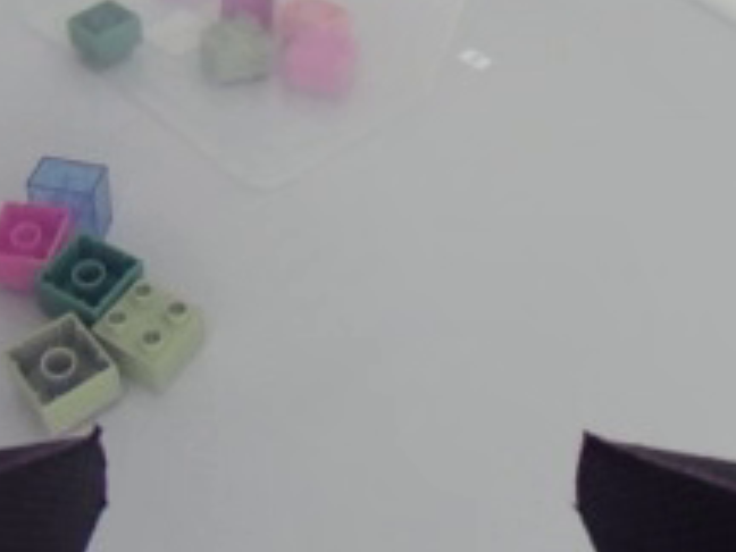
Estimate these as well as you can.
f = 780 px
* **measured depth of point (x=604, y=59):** 0.499 meters.
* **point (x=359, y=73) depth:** 0.360 meters.
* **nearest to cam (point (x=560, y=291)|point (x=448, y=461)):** Point (x=448, y=461).
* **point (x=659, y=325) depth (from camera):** 0.341 meters.
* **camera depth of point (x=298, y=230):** 0.348 meters.
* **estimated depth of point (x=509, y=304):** 0.336 meters.
